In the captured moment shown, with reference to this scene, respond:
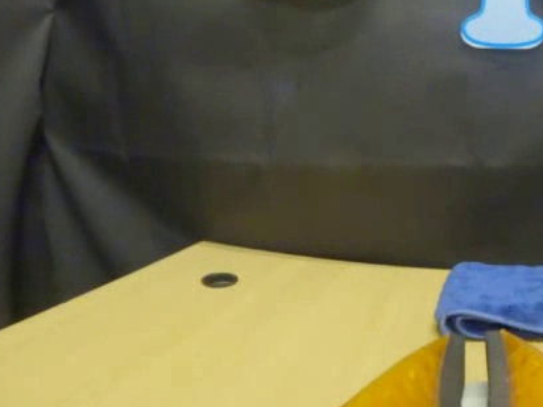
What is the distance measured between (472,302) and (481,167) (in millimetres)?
232

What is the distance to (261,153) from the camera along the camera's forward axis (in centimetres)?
69.2

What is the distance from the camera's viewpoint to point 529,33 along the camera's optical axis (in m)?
0.462

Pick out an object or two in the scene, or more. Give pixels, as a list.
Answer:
- teapot lid [476,405]

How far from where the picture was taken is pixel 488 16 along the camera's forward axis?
1.600 feet

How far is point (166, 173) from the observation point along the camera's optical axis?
2.585 feet

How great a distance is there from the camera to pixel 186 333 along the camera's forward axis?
1.601ft

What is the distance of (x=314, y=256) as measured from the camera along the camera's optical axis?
721mm

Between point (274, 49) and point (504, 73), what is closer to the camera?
point (504, 73)

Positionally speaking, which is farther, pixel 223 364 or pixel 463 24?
pixel 463 24

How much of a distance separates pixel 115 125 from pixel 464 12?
2.223 ft

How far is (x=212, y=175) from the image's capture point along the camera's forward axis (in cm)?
74.8

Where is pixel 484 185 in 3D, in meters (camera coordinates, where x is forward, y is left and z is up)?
(0.541, -0.303, 0.027)

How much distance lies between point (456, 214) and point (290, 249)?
0.983ft

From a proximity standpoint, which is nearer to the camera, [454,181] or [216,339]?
[216,339]

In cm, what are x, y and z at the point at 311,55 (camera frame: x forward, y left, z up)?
(62.3, -5.1, 25.9)

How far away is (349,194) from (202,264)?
0.295m

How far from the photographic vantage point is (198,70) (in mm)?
701
